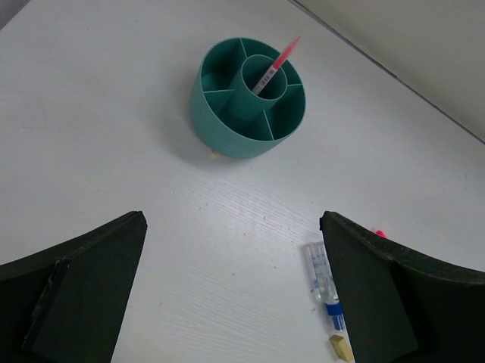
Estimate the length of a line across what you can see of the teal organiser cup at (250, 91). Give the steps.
Actual size ≈ 16.3 cm
Edge pixels: (227, 156), (268, 45)
Apparent size = sqrt((268 - 227)^2 + (156 - 45)^2) = 118 px
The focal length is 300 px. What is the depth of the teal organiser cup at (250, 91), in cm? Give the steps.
Depth = focal length * actual size / apparent size = 300 * 16.3 / 118 = 41.4 cm
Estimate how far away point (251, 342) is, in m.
0.39
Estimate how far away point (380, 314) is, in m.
0.09
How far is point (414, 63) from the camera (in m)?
0.63
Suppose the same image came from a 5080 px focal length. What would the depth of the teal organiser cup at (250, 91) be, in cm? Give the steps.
Depth = focal length * actual size / apparent size = 5080 * 16.3 / 118 = 701.7 cm
